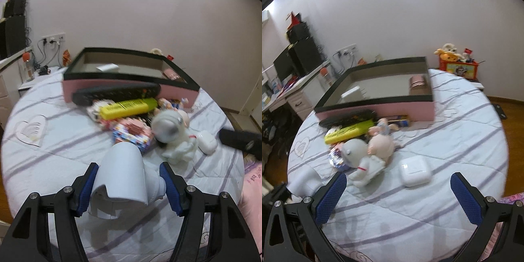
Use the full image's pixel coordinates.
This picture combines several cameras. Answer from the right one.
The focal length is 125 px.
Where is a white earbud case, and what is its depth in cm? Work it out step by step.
Pixel: (415, 171)
Endpoints: (411, 156), (418, 185)
Size in pixels = sqrt((418 - 411)**2 + (185 - 156)**2) = 30 px
Actual size ~ 4.2 cm
Depth = focal length * actual size / size in pixels = 125 * 4.2 / 30 = 17.5 cm
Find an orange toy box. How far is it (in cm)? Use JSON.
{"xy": [458, 66], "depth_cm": 80.6}
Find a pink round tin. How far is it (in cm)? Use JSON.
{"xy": [417, 82], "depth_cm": 24.8}
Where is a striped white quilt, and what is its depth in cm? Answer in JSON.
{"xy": [440, 141], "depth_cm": 20.4}
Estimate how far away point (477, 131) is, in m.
0.200
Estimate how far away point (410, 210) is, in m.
0.145
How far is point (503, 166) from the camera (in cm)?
15.0
